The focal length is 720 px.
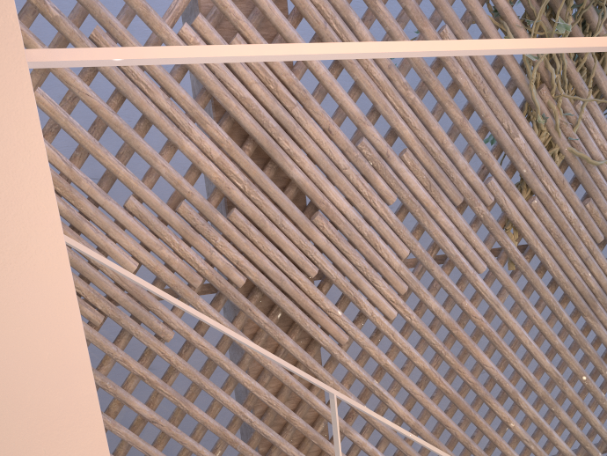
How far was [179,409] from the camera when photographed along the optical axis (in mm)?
2004

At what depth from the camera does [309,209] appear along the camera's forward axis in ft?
7.38

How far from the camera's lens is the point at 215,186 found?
2145 mm

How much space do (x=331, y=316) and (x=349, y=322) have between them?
6 centimetres

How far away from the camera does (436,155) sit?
2.39 metres

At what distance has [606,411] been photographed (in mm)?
2716

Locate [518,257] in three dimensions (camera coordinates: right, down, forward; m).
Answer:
(0.69, 0.09, 2.52)

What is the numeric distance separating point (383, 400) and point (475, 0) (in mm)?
1111

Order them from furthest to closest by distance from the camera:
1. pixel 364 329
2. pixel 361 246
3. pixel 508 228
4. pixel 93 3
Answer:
pixel 364 329 → pixel 508 228 → pixel 361 246 → pixel 93 3

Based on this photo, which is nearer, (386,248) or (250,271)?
(250,271)

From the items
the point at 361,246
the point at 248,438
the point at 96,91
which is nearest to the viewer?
the point at 248,438

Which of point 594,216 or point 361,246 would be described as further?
point 594,216

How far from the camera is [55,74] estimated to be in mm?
1917

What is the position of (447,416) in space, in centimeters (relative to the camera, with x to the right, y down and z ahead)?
(47, 57, 236)

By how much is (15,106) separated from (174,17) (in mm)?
1656

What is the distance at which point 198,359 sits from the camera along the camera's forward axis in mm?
3559

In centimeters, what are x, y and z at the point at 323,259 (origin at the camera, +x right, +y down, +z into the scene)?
(6, 8, 219)

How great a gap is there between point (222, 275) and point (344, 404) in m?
1.79

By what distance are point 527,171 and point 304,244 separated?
816 millimetres

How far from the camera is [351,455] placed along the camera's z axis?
7.37 ft

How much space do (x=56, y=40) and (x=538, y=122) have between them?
1.43m

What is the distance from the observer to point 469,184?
2.46 metres

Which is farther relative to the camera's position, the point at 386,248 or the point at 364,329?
the point at 364,329
